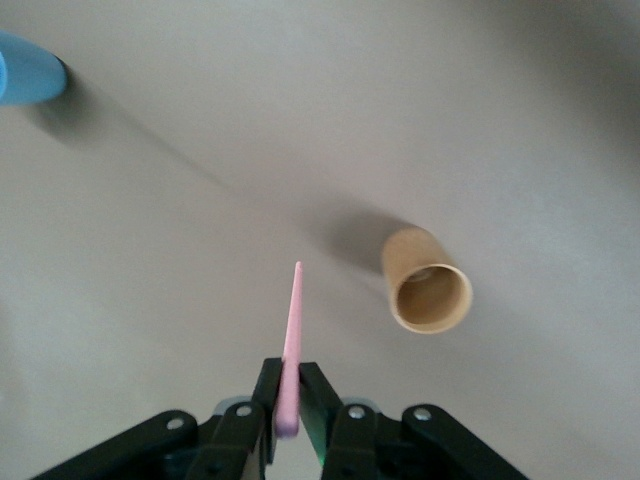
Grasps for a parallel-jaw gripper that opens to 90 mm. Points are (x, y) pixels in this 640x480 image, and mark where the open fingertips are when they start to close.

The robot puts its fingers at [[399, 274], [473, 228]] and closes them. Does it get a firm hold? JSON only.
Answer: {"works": false, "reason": "finger_hits_object"}

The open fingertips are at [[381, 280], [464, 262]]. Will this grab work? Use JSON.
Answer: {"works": true}

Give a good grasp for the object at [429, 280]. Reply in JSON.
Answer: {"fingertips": [[387, 302], [465, 271]]}

